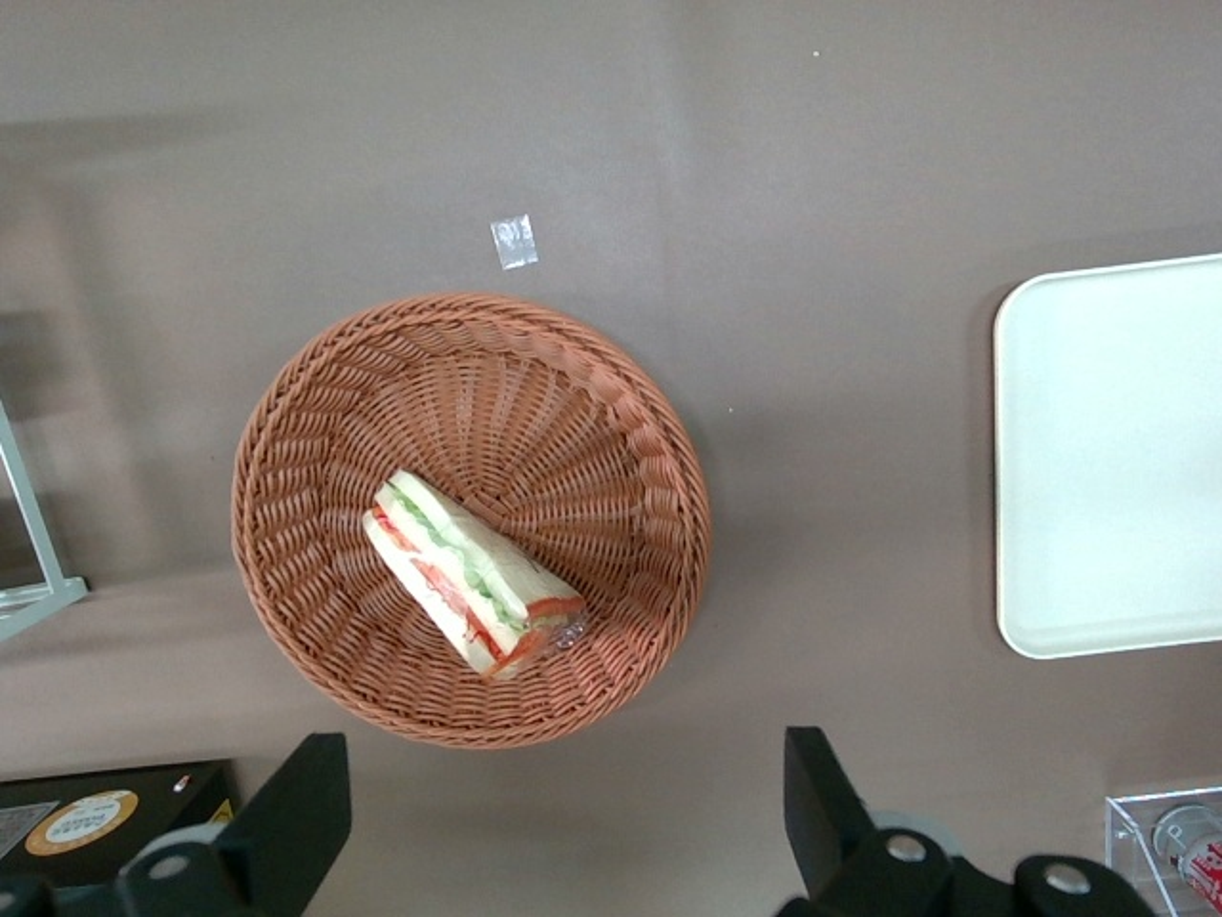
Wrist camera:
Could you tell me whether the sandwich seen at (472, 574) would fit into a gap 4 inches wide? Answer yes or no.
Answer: yes
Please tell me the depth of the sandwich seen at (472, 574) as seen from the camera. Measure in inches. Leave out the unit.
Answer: 16
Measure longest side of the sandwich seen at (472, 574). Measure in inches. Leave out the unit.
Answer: 6
